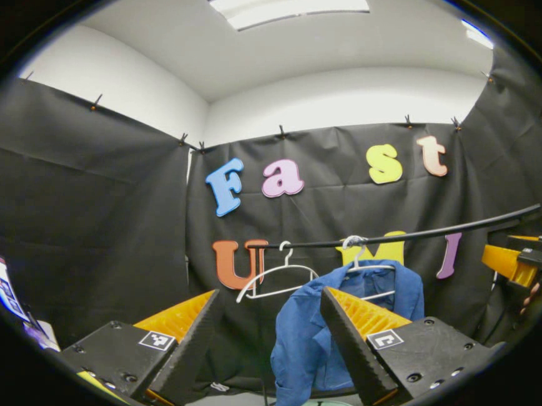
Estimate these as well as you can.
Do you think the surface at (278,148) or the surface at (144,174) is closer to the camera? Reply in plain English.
Of the surface at (144,174) and the surface at (278,148), the one nearer the lens is the surface at (144,174).

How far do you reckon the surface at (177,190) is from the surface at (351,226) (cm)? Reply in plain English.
Measured in 3D, the distance from the surface at (177,190) to the surface at (351,226) is 94.6cm.

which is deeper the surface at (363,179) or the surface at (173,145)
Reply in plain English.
Of the pair the surface at (363,179) and the surface at (173,145), the one farther out is the surface at (173,145).

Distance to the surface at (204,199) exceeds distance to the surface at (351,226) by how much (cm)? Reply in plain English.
Compared with the surface at (351,226), the surface at (204,199) is farther from the lens by 23.3cm.

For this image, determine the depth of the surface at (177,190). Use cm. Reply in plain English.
By my estimate, the surface at (177,190) is 104.3cm from the camera.

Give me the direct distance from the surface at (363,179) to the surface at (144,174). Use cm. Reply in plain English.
The actual distance between the surface at (363,179) and the surface at (144,174) is close to 110.8cm.

